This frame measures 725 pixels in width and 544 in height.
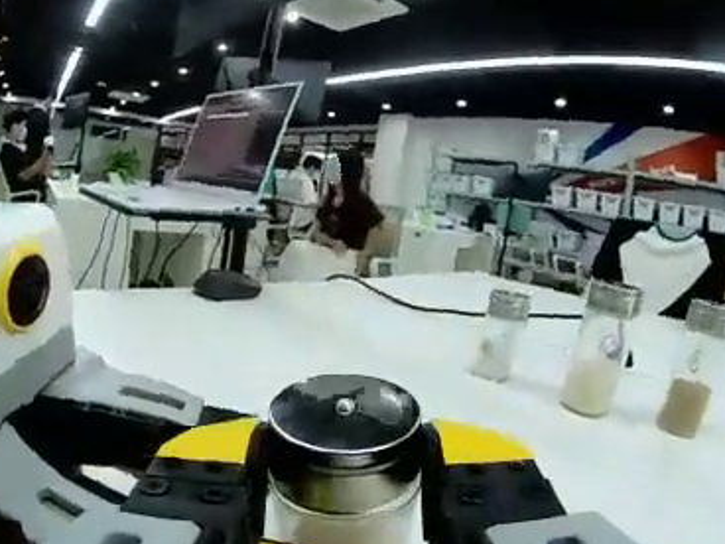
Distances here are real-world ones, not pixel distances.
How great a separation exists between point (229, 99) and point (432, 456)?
904 millimetres

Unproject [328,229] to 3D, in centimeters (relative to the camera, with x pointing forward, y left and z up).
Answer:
(242.3, 20.2, 24.7)

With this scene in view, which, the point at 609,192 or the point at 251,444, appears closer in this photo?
the point at 251,444

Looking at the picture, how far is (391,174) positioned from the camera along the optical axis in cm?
562.3

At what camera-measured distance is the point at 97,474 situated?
0.176 metres

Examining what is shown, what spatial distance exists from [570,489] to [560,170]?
5.339 metres

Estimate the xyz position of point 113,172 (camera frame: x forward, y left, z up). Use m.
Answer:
(2.607, 1.832, 0.703)

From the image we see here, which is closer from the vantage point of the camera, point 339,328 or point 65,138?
point 339,328

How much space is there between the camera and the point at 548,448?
0.276m

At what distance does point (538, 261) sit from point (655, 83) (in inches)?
102.47

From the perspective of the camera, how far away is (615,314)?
0.314 m

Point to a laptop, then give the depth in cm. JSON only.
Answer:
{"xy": [221, 142], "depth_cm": 80.4}

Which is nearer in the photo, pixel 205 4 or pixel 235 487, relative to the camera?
pixel 235 487

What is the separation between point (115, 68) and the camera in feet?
15.129

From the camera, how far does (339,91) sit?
216.32 inches

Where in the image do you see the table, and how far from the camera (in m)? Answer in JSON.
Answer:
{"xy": [546, 503], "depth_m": 0.064}

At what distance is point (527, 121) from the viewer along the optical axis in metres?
5.134

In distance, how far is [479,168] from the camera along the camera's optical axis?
537.7 cm

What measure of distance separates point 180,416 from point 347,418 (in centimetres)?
7.2

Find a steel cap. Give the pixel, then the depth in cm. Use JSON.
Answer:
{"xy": [343, 424], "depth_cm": 10.6}
